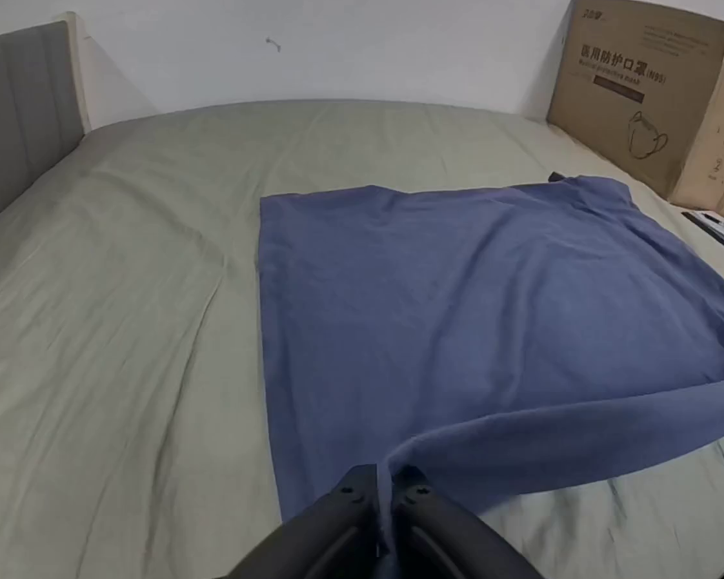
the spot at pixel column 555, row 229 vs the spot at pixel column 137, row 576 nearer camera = the spot at pixel column 137, row 576
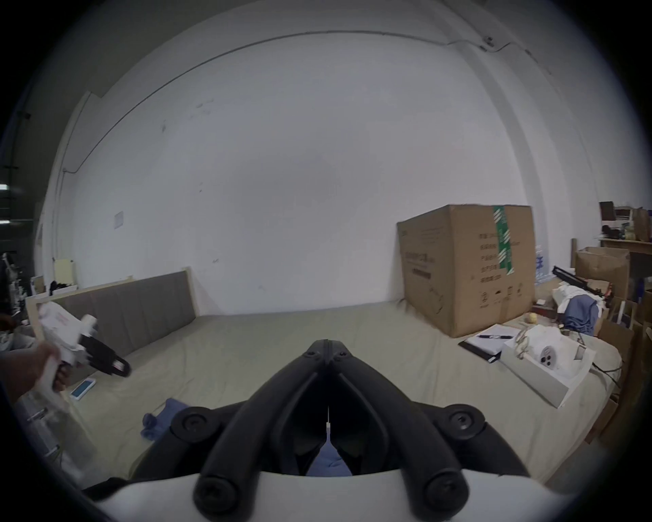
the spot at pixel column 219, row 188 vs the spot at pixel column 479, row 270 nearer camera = the spot at pixel column 479, row 270
